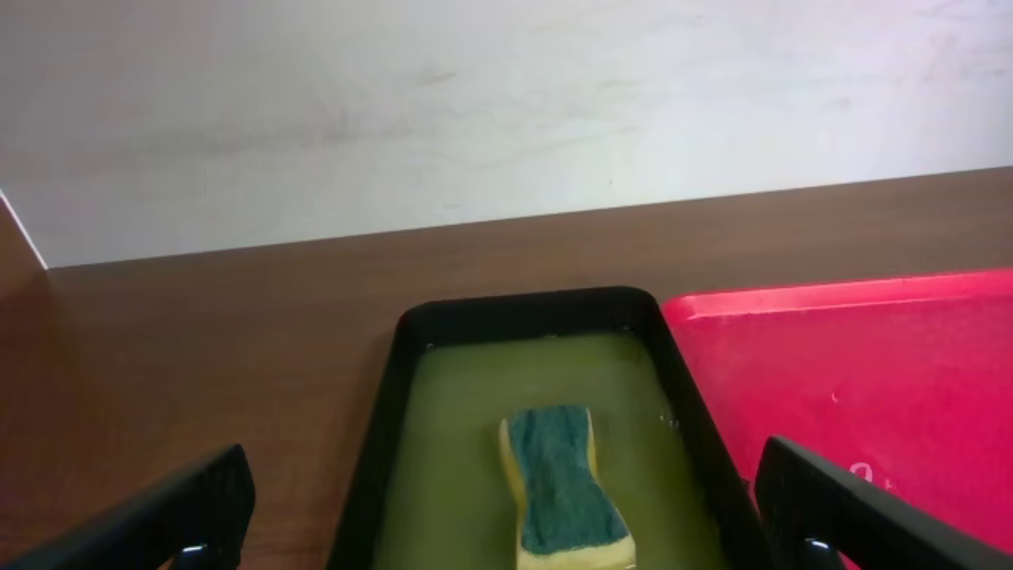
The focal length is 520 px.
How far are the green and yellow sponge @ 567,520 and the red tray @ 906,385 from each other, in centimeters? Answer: The 3D distance between the green and yellow sponge @ 567,520 and the red tray @ 906,385 comes to 25.0 centimeters.
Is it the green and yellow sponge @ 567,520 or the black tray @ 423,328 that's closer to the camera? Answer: Out of the green and yellow sponge @ 567,520 and the black tray @ 423,328, closest to the camera is the green and yellow sponge.
